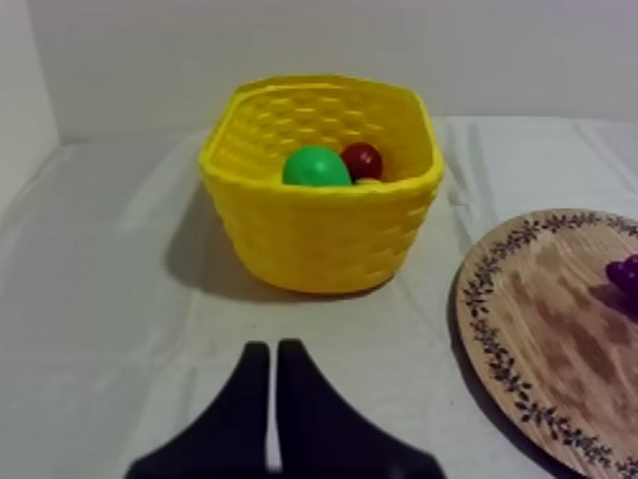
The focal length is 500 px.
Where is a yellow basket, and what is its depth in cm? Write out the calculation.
Location: (321, 237)
Opposite edges: (205, 184), (437, 184)
Size in pixels = 437 - 205 = 232 px
Real size ~ 16.8 cm
Depth = focal length * real size / size in pixels = 500 * 16.8 / 232 = 36.2 cm
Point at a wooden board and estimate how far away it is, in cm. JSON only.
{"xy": [583, 373], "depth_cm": 29.5}
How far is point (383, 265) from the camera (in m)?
0.38
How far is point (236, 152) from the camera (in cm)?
48.2
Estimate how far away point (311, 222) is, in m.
0.34
